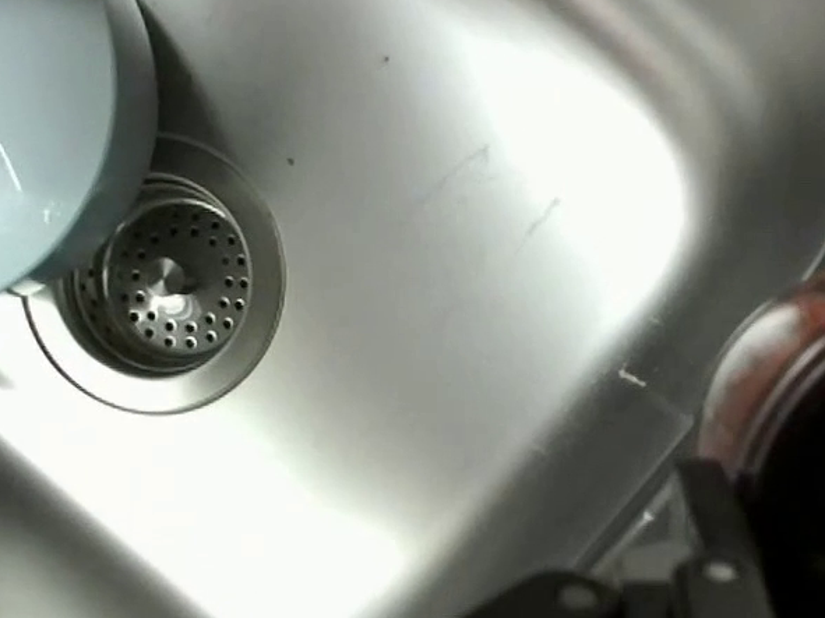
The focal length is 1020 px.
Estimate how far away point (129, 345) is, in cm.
42.8
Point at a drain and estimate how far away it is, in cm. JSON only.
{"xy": [157, 320], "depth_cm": 42.6}
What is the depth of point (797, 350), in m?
0.163
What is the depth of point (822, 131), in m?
0.334
